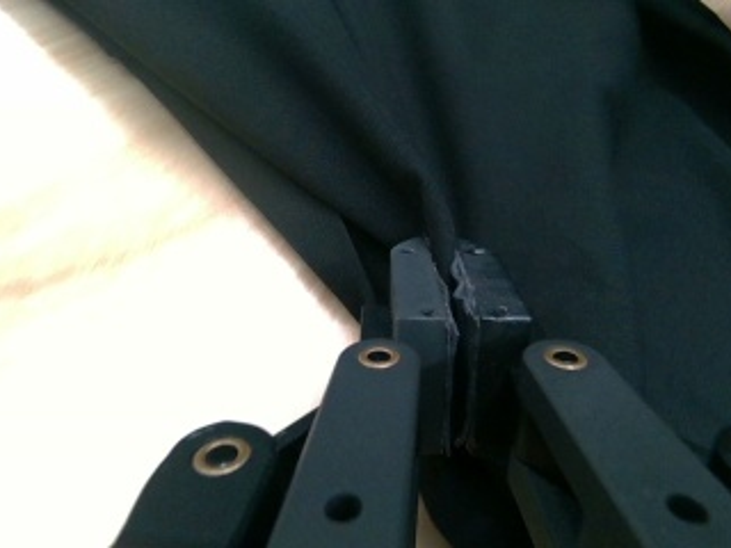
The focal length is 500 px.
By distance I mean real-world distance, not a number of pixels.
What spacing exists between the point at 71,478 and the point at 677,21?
253 millimetres

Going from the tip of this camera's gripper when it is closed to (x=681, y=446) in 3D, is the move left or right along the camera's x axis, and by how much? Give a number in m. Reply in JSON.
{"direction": "right", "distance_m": 0.020}

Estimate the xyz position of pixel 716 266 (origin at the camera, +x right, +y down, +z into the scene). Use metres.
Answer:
(0.121, -0.003, 0.164)

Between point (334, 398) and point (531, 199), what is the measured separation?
10.1 cm

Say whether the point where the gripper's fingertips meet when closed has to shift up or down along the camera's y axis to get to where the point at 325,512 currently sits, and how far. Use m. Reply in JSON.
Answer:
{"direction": "down", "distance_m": 0.022}

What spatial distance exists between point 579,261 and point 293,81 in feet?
0.293

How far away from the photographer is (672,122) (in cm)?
19.1

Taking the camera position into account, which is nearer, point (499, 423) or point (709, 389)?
point (499, 423)

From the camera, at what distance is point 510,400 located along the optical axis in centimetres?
8.4

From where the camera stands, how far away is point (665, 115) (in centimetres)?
19.2

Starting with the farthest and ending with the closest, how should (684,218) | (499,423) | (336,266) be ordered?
(684,218)
(336,266)
(499,423)

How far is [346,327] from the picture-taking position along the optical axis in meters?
0.114

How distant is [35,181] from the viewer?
0.126m

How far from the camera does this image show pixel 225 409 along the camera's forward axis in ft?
0.373

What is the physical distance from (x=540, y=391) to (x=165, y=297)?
0.092m

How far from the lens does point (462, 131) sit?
0.149 meters

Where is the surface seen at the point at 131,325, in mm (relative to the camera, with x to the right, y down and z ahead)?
(-54, 12, 118)

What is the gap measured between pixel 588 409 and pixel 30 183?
0.440 feet

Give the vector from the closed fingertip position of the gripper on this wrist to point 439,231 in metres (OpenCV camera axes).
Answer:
(0.001, -0.012, 0.002)

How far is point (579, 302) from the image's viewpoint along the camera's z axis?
12.6 centimetres

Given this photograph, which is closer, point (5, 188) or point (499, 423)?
point (499, 423)

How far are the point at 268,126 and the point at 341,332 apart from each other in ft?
0.176

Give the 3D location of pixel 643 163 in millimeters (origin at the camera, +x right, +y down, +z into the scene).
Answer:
(104, -41, 179)

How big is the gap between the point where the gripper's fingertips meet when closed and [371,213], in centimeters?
2.6

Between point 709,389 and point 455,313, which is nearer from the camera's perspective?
point 455,313

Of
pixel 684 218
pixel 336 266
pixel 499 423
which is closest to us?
pixel 499 423

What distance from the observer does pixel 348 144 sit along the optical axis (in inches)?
4.99
